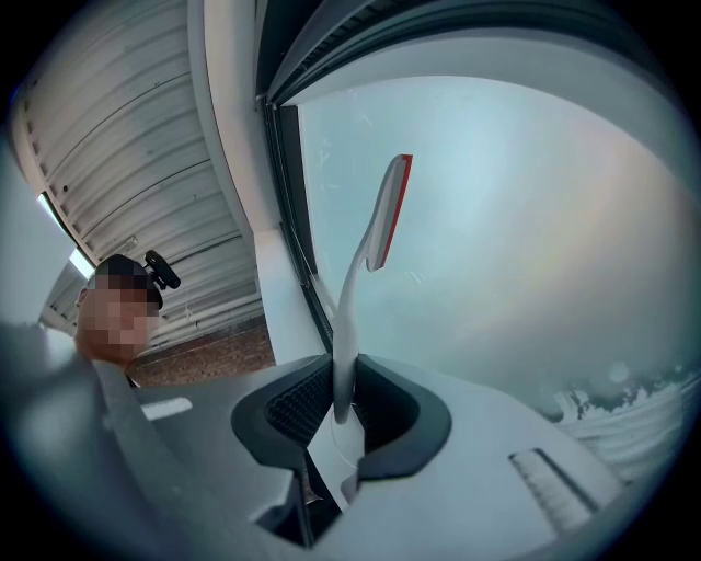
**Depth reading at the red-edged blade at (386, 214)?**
102 mm

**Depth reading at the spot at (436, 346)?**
184 mm

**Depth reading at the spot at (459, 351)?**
149 mm

